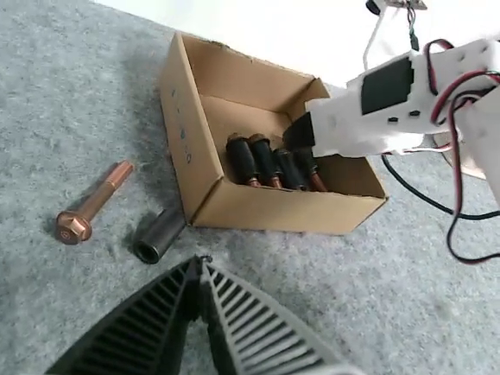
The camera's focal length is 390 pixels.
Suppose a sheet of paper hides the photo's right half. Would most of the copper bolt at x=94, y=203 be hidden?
No.
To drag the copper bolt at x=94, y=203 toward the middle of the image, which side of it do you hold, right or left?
Right.
